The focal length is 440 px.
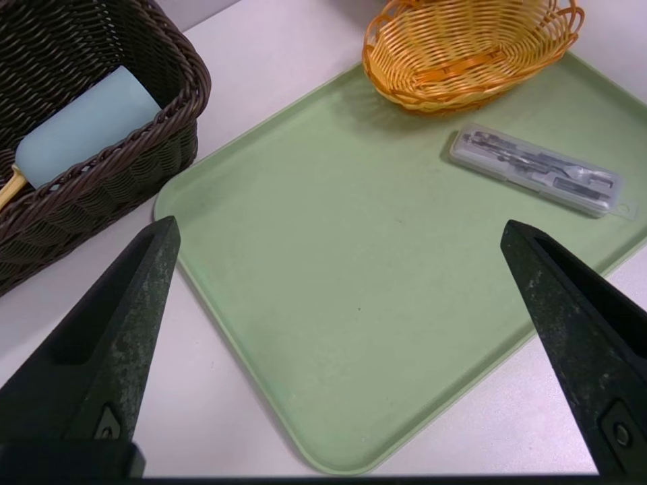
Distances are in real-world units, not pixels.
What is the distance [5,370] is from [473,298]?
0.36m

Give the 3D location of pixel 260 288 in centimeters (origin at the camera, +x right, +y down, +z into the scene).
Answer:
(-4.9, 3.6, 33.2)

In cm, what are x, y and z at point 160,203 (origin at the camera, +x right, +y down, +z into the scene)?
(-13.7, -3.3, 36.1)

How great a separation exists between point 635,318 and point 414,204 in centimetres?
27.2

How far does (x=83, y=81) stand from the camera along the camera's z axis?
400mm

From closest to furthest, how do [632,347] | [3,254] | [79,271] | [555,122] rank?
1. [632,347]
2. [3,254]
3. [79,271]
4. [555,122]

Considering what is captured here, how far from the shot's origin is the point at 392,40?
378 mm

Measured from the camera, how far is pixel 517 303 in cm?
31.5

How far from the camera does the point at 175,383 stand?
30.8cm

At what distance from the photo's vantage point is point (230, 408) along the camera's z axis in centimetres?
29.9

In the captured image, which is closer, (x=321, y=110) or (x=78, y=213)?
(x=78, y=213)

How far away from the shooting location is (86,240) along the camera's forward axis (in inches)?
14.17

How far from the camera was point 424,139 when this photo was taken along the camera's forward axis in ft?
1.24

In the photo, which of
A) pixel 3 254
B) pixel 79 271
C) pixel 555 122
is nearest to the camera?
pixel 3 254

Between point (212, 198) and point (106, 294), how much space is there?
288mm

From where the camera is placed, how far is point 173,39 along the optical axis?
0.30 m

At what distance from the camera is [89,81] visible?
40.3cm

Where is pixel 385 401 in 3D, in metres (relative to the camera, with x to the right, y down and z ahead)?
(0.041, 0.107, 0.294)

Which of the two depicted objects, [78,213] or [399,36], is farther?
[399,36]

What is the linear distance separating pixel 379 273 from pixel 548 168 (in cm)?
15.6

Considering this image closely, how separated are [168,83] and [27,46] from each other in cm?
13.1

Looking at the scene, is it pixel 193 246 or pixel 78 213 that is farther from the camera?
pixel 193 246

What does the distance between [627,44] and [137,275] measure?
1.598 ft
